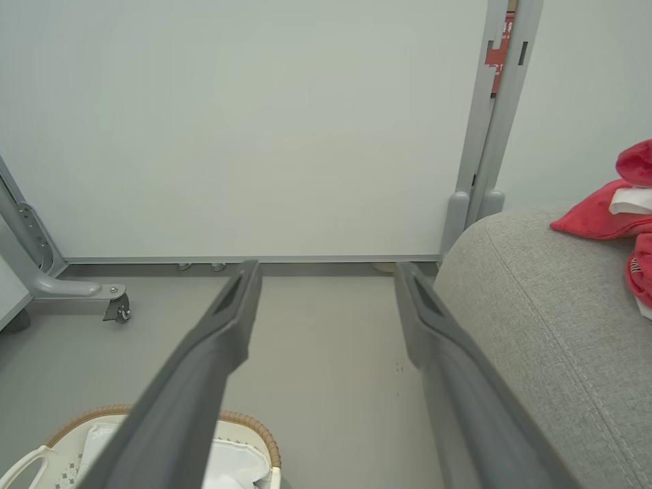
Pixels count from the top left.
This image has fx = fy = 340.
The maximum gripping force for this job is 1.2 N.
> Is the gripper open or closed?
The gripper is open, with a wide gap between its two fingers.
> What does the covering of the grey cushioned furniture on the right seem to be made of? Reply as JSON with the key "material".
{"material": "woven fabric"}
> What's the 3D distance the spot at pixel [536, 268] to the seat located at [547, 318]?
6.0 cm
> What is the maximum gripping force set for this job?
1.2 N
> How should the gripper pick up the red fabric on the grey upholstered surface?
Pinch a fold and lift gently.
